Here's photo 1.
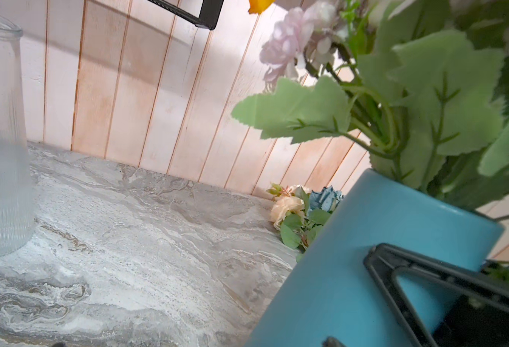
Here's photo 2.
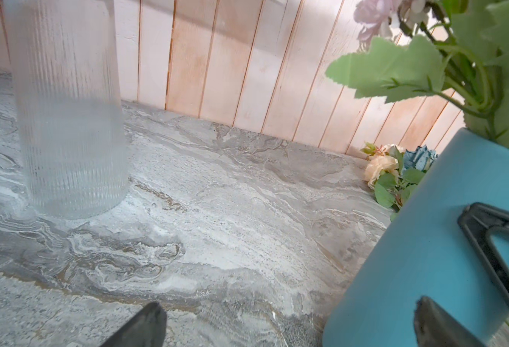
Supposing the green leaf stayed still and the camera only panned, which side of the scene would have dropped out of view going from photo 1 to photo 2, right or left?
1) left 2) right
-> 2
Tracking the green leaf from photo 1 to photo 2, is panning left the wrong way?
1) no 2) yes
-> 2
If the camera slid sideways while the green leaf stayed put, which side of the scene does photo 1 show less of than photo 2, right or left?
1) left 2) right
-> 1
